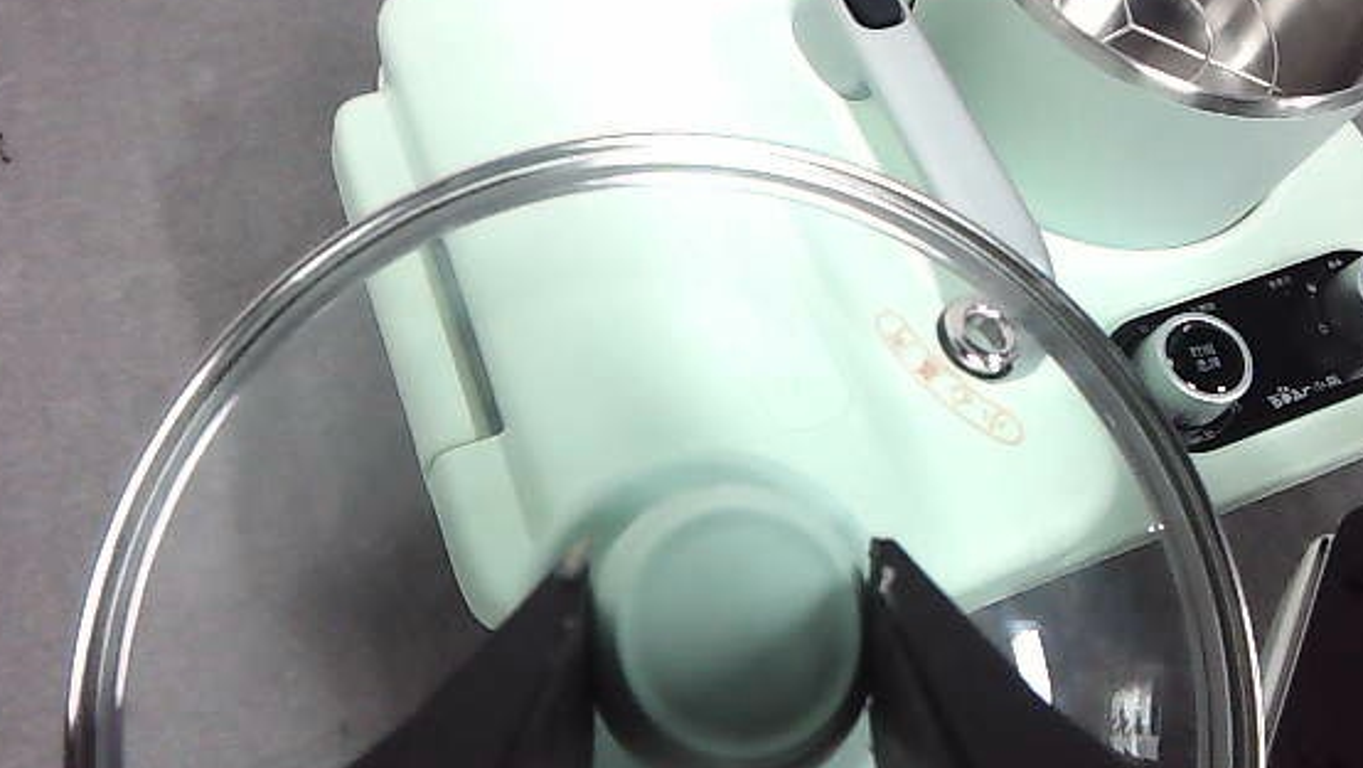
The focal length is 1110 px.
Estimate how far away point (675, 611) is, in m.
0.11
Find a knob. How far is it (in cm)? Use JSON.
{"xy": [1194, 360], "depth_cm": 36.0}
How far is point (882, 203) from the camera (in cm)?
17.4
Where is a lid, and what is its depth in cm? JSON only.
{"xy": [729, 368], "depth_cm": 32.0}
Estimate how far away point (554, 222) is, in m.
0.34
